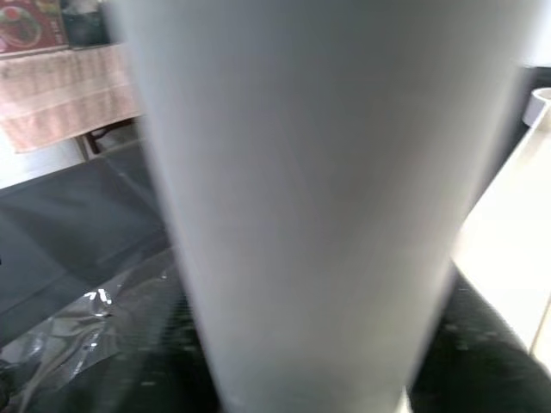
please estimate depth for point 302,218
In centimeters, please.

approx. 6.0 centimeters

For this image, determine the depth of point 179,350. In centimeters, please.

approx. 6.3 centimeters

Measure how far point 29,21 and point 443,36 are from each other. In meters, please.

approx. 0.905 meters

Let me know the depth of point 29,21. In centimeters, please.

approx. 70.3 centimeters

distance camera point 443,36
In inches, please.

approx. 1.8 inches

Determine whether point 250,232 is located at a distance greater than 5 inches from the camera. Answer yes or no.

no

